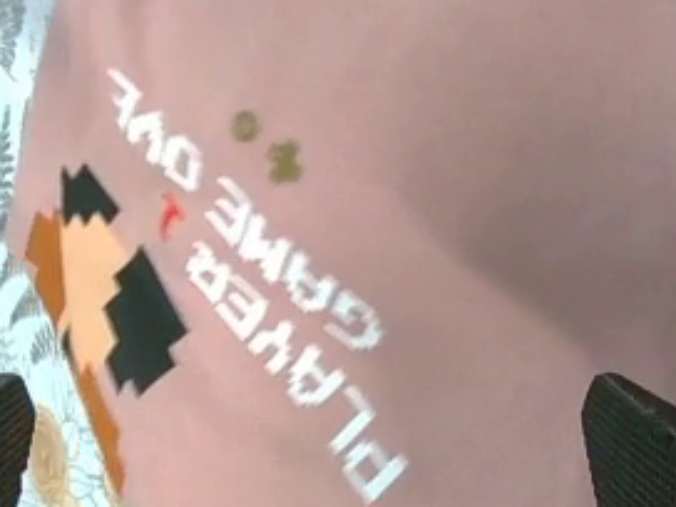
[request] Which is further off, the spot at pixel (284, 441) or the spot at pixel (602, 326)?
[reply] The spot at pixel (284, 441)
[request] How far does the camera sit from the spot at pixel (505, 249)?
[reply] ~18 centimeters
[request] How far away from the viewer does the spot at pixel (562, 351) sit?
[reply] ~17 centimeters
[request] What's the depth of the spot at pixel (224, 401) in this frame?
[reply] ~24 centimeters
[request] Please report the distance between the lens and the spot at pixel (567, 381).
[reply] ~17 centimeters
